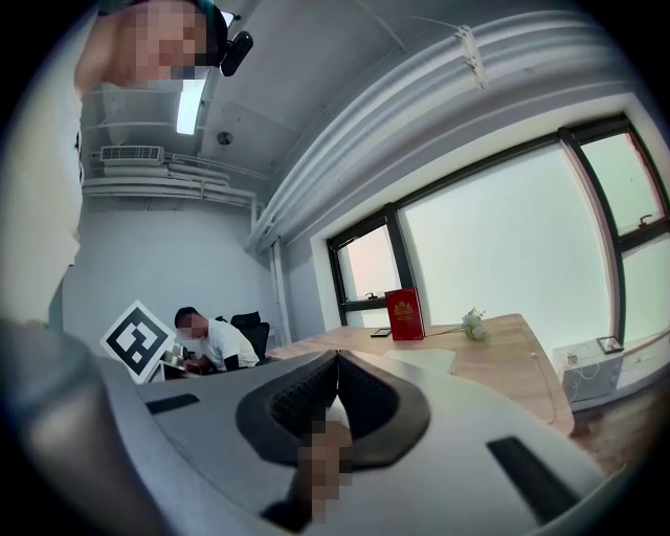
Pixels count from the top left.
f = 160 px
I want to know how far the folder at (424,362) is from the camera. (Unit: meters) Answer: approx. 0.39 meters
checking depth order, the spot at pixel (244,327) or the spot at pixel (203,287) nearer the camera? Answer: the spot at pixel (244,327)
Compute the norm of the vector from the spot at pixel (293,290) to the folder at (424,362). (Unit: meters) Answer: approx. 2.04 meters
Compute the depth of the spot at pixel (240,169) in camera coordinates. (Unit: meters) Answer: approx. 2.05 meters
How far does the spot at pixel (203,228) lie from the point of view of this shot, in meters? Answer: approx. 1.94 meters
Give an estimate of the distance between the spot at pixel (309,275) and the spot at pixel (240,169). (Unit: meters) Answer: approx. 2.09 meters
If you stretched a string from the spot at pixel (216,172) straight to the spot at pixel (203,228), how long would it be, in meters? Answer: approx. 0.87 meters
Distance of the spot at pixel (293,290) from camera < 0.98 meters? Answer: no
